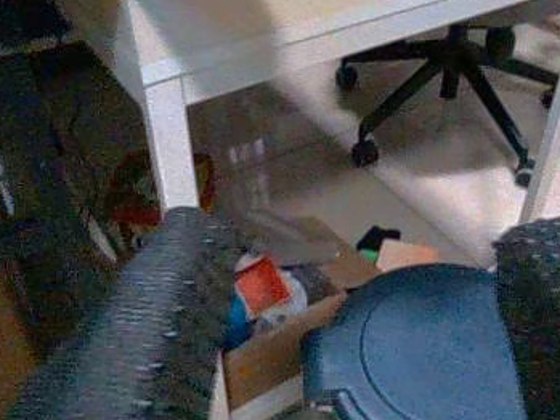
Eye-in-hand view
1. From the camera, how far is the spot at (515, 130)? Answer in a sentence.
The camera sees the spot at (515, 130) at a depth of 119.2 cm.
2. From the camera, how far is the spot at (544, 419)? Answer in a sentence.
The camera sees the spot at (544, 419) at a depth of 8.2 cm.
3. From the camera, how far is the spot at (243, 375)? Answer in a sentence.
The camera sees the spot at (243, 375) at a depth of 82.5 cm.
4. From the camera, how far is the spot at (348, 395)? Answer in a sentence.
The camera sees the spot at (348, 395) at a depth of 60.4 cm.
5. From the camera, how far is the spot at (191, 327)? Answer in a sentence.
The camera sees the spot at (191, 327) at a depth of 7.5 cm.
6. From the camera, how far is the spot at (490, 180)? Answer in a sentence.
The camera sees the spot at (490, 180) at a depth of 122.5 cm.
